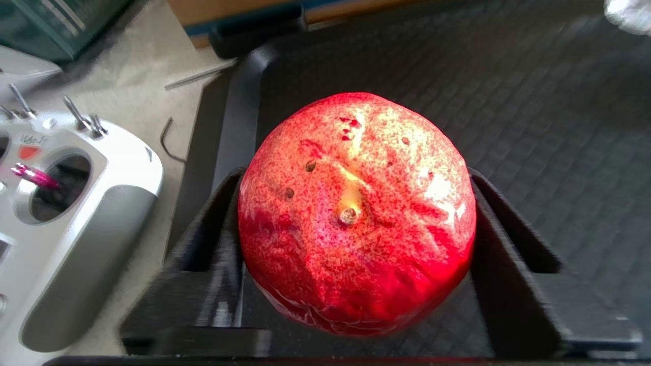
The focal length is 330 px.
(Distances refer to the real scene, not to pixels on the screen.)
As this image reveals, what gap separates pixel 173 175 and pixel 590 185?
1.071 ft

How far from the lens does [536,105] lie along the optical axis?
0.875 ft

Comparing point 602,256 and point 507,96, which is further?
point 507,96

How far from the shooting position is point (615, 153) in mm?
233

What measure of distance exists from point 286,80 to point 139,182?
0.579ft

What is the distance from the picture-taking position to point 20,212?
23.6 cm

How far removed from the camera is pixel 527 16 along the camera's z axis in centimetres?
32.0

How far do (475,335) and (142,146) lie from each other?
0.876 ft

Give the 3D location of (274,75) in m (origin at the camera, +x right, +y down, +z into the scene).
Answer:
(-0.056, -0.114, 0.354)

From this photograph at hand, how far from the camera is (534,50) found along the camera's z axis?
0.973 feet

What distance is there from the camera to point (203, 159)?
0.266 meters

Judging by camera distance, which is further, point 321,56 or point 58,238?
point 321,56

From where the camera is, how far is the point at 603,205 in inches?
8.51

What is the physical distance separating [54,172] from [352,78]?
10.32 inches

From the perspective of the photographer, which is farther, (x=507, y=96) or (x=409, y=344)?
(x=507, y=96)

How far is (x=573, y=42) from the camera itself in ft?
0.960

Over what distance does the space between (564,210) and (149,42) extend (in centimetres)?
49.4

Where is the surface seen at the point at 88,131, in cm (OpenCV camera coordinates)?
(-18.8, -4.0, 25.9)

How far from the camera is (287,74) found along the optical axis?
0.350 m

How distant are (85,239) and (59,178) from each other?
59 millimetres

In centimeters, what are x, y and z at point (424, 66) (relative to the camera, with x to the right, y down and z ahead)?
(9.4, -11.1, 31.4)
